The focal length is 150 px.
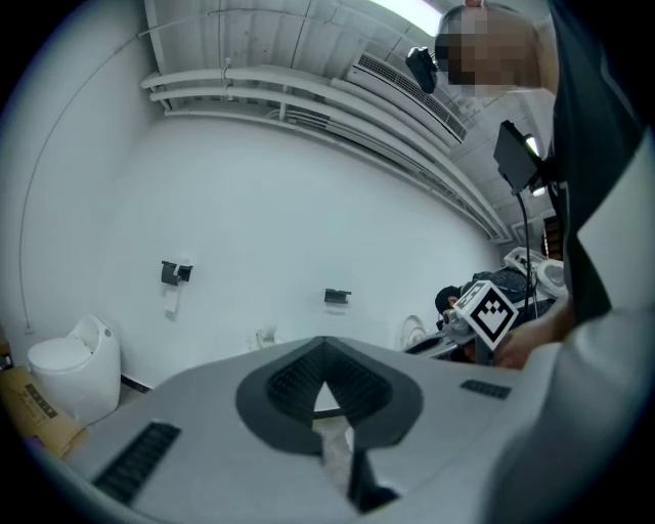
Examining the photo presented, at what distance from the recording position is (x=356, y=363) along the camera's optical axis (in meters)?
0.074

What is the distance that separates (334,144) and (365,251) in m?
1.191

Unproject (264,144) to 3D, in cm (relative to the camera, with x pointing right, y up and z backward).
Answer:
(-56.1, 106.3, -115.3)

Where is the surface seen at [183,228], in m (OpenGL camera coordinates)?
(-1.013, 0.235, -0.856)

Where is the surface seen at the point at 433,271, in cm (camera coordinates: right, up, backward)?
(126.4, -11.9, -161.7)

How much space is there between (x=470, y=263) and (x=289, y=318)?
9.455ft

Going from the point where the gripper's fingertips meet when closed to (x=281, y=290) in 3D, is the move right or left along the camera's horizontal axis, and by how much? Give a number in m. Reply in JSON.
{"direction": "left", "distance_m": 0.316}

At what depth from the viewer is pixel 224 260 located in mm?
936

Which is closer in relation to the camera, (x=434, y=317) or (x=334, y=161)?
(x=334, y=161)

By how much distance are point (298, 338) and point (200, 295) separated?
734 millimetres

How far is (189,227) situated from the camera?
2.864ft

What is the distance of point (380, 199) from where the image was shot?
1.492 m

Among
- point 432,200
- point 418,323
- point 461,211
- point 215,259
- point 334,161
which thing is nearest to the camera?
point 215,259

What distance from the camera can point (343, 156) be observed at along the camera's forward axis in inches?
56.28

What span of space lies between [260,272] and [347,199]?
0.973 metres

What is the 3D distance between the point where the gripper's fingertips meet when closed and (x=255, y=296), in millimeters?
1004

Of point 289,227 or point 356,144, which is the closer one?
point 289,227

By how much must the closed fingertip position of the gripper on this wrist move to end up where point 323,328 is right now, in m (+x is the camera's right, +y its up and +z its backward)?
(-0.027, -0.439, -0.982)

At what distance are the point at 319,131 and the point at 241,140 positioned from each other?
2.555 ft

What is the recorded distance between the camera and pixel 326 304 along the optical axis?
44.45 inches

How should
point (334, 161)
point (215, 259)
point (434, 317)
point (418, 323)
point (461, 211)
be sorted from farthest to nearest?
1. point (461, 211)
2. point (434, 317)
3. point (334, 161)
4. point (418, 323)
5. point (215, 259)

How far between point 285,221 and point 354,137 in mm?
1193

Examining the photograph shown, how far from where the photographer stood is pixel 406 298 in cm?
140.2

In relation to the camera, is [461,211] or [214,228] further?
[461,211]

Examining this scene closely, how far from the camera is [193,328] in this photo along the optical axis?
0.795 m

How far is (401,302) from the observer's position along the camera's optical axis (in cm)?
137.1

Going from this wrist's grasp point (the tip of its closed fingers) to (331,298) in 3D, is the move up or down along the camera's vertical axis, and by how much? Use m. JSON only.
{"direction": "down", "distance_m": 0.215}
